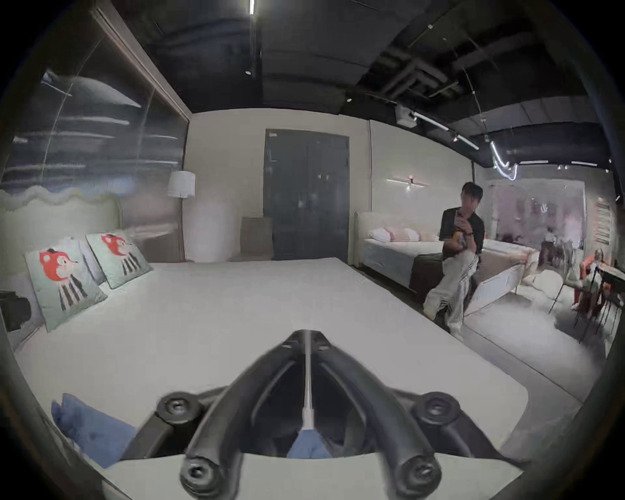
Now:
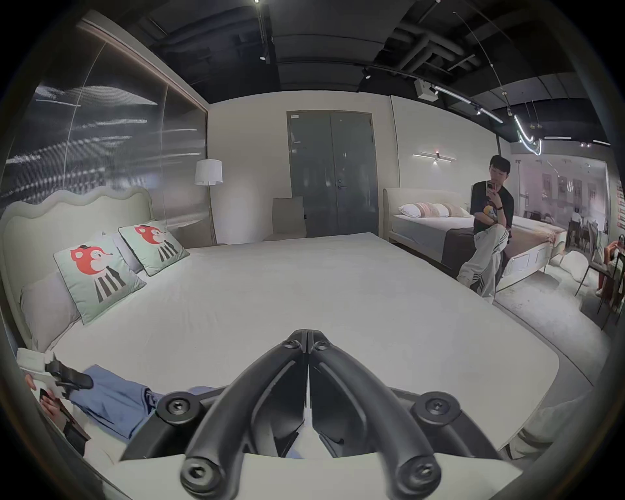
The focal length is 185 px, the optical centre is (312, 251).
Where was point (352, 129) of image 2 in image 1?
[328, 151]
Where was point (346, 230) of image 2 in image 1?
[316, 252]
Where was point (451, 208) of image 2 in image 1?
[421, 233]
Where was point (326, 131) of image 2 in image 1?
[303, 152]
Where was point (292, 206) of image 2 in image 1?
[261, 226]
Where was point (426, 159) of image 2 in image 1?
[399, 185]
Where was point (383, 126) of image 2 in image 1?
[360, 150]
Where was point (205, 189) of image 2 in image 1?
[177, 201]
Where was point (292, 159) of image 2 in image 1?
[267, 177]
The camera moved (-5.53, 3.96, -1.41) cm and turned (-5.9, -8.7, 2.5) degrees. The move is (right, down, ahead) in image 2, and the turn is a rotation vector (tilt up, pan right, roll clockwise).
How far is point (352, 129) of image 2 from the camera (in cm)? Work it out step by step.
Same point in image 1: (328, 151)
Lens distortion: too large to triangulate
Estimated depth ≈ 259.8 cm
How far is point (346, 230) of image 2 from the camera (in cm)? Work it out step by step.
Same point in image 1: (316, 252)
Lens distortion: small
With the camera's turn undone = (316, 252) rotated by (5.9, 8.7, -2.5) degrees = (344, 232)
Shift in x = 344 - 346 = -2 px, too small to triangulate
Estimated depth ≈ 306.6 cm
